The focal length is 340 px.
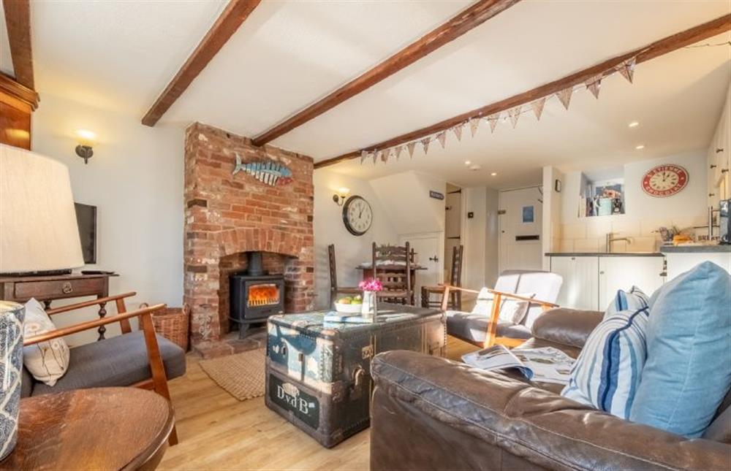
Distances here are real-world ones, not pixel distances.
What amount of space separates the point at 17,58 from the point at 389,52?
236 cm

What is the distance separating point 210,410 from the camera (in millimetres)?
2021

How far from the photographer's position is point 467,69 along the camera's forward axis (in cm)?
233

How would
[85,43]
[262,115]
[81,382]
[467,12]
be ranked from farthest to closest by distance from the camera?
[262,115] > [85,43] > [467,12] > [81,382]

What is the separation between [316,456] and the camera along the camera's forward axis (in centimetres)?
159

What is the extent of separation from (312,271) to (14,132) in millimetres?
2806

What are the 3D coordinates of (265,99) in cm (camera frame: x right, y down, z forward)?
(-83, -113, 280)

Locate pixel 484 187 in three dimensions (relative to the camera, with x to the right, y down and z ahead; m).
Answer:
(2.18, -0.89, 6.21)

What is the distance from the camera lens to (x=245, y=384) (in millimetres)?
2412

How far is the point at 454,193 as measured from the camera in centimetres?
662

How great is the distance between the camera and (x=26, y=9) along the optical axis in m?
1.73

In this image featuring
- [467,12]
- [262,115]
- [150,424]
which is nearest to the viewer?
[150,424]

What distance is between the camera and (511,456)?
2.24 feet

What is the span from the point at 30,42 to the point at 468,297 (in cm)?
630

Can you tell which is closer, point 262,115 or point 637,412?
point 637,412

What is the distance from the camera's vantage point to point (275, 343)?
1955 millimetres

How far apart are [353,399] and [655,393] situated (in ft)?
4.24

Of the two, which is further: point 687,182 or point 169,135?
point 687,182

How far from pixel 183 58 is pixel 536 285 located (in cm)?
331

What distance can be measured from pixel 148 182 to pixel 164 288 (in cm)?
104

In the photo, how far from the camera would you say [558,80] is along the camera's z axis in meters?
2.44

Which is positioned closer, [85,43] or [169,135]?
[85,43]

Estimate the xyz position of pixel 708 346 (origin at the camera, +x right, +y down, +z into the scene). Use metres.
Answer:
(0.74, 0.24, 0.73)
